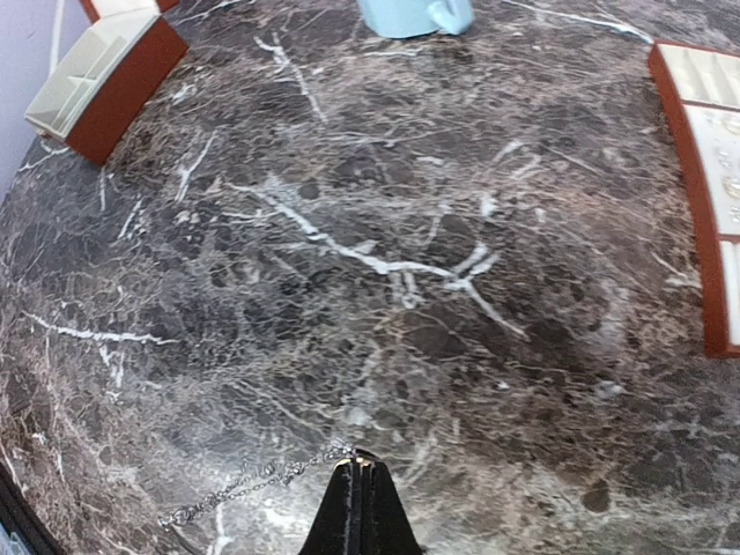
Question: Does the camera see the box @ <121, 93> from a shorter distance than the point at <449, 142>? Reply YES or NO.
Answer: NO.

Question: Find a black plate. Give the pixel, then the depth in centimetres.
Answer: I can't find the black plate in this picture.

